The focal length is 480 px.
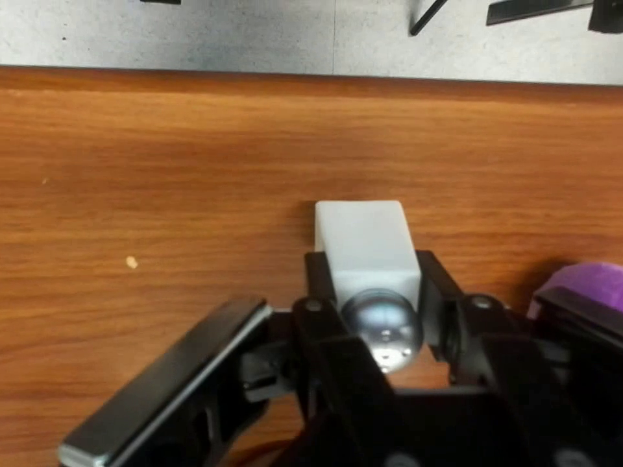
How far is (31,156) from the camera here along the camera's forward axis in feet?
0.61

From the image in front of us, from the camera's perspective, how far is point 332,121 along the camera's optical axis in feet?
0.66

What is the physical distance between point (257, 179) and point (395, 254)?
7.4cm

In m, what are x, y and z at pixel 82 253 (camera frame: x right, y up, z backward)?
(-0.099, -0.009, -0.201)

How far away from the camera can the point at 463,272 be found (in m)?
0.23

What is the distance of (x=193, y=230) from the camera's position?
0.21 m

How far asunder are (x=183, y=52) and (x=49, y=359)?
78.4cm

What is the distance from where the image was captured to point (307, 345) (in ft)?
0.35

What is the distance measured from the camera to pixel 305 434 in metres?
0.09

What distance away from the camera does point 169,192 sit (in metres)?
0.20

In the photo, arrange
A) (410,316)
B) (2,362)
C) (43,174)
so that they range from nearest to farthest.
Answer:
(410,316) → (43,174) → (2,362)

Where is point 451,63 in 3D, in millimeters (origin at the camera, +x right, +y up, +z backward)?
(275, 336, -952)

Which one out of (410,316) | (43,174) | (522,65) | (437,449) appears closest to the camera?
(437,449)

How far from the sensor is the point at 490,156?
21.9cm

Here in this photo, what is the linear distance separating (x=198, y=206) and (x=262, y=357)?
4.23 inches

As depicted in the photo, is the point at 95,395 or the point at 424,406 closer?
the point at 424,406

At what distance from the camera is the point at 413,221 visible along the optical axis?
222 millimetres

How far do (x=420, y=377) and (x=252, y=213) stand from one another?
4.83 inches

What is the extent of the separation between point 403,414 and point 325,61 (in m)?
0.91

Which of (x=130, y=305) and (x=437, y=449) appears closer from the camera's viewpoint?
(x=437, y=449)

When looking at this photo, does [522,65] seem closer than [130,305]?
No

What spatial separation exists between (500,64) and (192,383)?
1029 mm

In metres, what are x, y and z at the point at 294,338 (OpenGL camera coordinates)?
(-0.004, -0.027, -0.120)
